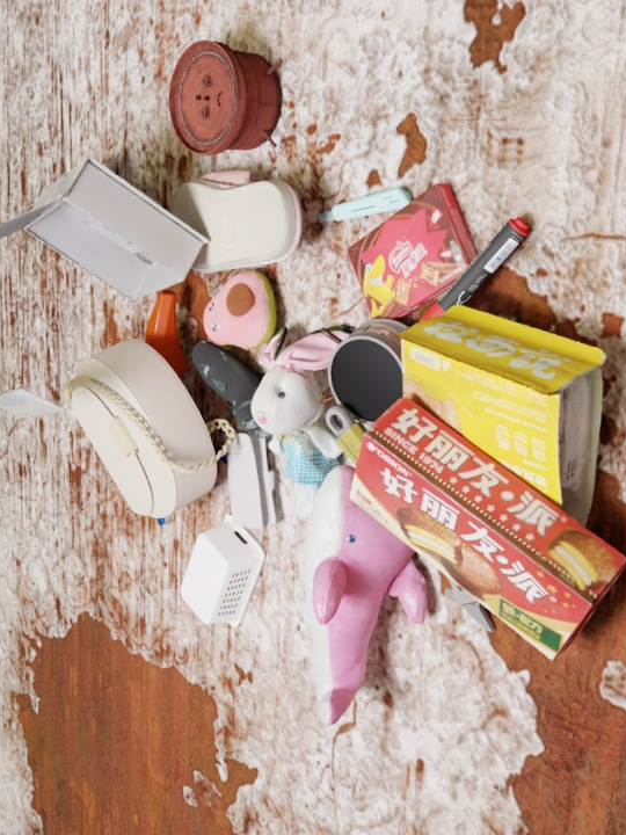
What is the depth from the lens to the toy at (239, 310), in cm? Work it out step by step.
Edges: (245, 270), (245, 350)
True size across the line of sight ≈ 9.0 cm
Apparent size = 350 - 270 = 80 px
Focal length ≈ 1060 px
Distance from the camera = focal length · true size / apparent size = 1060 · 9.0 / 80 = 119.2 cm
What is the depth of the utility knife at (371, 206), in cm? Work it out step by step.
Edges: (318, 216), (412, 195)
True size across the line of sight ≈ 9.7 cm
Apparent size = √((412 - 318)² + (216 - 195)²) = 96 px
Distance from the camera = focal length · true size / apparent size = 1060 · 9.7 / 96 = 107.1 cm
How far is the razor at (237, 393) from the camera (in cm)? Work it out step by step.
Edges: (202, 340), (269, 436)
True size across the line of sight ≈ 13.3 cm
Apparent size = √((269 - 202)² + (436 - 340)²) = 117 px
Distance from the camera = focal length · true size / apparent size = 1060 · 13.3 / 117 = 120.5 cm
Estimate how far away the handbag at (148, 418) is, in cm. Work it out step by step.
Edges: (106, 348), (198, 500)
True size across the line of sight ≈ 21.4 cm
Apparent size = √((198 - 106)² + (500 - 348)²) = 178 px
Distance from the camera = focal length · true size / apparent size = 1060 · 21.4 / 178 = 127.4 cm
